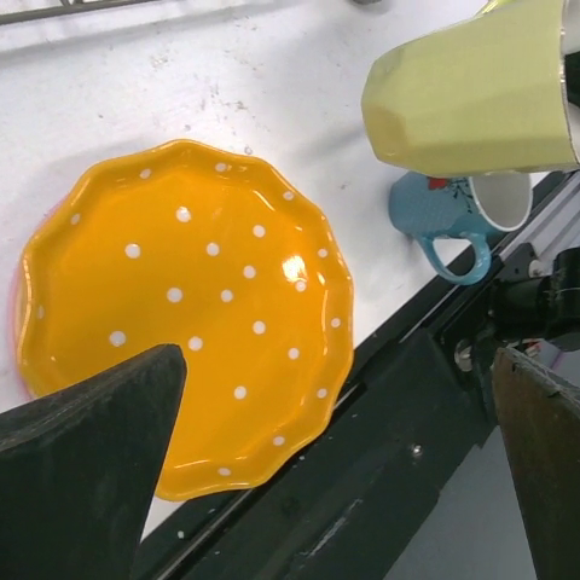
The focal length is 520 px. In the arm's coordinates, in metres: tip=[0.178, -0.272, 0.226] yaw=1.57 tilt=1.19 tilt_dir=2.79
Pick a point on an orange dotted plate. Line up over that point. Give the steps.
Orange dotted plate: pixel (181, 254)
Where the gripper would land: (111, 370)
Gap right in the image ≈ 0.017 m
Gap up in the image ≈ 0.065 m
Image right, in the arm's axes = (cos(yaw), sin(yaw)) = (cos(1.57), sin(1.57)) = (0.001, 1.000)
Image up, in the arm's axes = (-sin(yaw), cos(yaw)) = (-1.000, 0.001)
Move = gap right × image right + gap up × image up = 0.017 × (0.001, 1.000) + 0.065 × (-1.000, 0.001) = (-0.065, 0.017) m
Goal = tip + move = (0.178, -0.272) + (-0.065, 0.017) = (0.113, -0.255) m
Distance to move = √((-0.065)² + 0.017²) = 0.067 m
Lined up before the move (within 0.02 m)? 0.067 ≥ 0.02, so no
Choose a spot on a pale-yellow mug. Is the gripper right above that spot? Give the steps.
Pale-yellow mug: pixel (469, 114)
Where the gripper would land: (111, 370)
Gap right in the image ≈ 0.098 m
Gap up in the image ≈ 0.121 m
Image right, in the arm's axes = (cos(yaw), sin(yaw)) = (cos(1.57), sin(1.57)) = (0.001, 1.000)
Image up, in the arm's axes = (-sin(yaw), cos(yaw)) = (-1.000, 0.001)
Move = gap right × image right + gap up × image up = 0.098 × (0.001, 1.000) + 0.121 × (-1.000, 0.001) = (-0.121, 0.098) m
Goal = tip + move = (0.178, -0.272) + (-0.121, 0.098) = (0.057, -0.174) m
Distance to move = √((-0.121)² + 0.098²) = 0.156 m
Lined up (within 0.02 m)? 0.156 ≥ 0.02, so no
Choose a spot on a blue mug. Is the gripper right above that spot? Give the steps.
Blue mug: pixel (469, 208)
Where the gripper would land: (111, 370)
Gap right in the image ≈ 0.213 m
Gap up in the image ≈ 0.124 m
Image right, in the arm's axes = (cos(yaw), sin(yaw)) = (cos(1.57), sin(1.57)) = (0.001, 1.000)
Image up, in the arm's axes = (-sin(yaw), cos(yaw)) = (-1.000, 0.001)
Move = gap right × image right + gap up × image up = 0.213 × (0.001, 1.000) + 0.124 × (-1.000, 0.001) = (-0.124, 0.213) m
Goal = tip + move = (0.178, -0.272) + (-0.124, 0.213) = (0.054, -0.059) m
Distance to move = √((-0.124)² + 0.213²) = 0.246 m
Lined up (within 0.02 m)? 0.246 ≥ 0.02, so no
